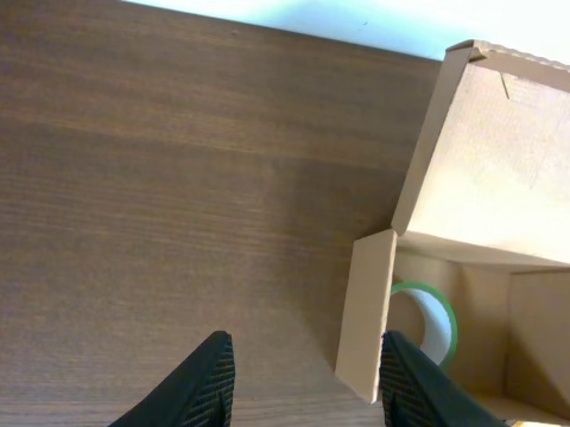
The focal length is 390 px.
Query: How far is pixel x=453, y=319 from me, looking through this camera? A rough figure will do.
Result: 35 centimeters
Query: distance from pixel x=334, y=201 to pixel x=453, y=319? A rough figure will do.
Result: 16 centimeters
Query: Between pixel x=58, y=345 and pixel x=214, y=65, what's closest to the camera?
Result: pixel x=58, y=345
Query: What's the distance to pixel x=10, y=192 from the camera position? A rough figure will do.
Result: 37 centimeters
